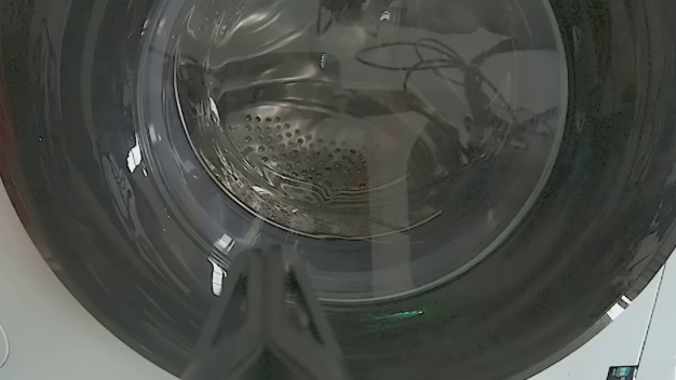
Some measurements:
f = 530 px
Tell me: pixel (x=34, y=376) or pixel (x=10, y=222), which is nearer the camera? Pixel (x=10, y=222).
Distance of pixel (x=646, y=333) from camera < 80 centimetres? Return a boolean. True
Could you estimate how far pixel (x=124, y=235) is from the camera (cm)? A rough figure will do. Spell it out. Thirty-six centimetres.
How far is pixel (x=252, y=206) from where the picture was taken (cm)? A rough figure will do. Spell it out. Forty centimetres.
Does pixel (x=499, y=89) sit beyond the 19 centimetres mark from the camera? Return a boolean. True
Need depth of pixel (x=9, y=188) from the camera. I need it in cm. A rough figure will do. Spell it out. Thirty-four centimetres.
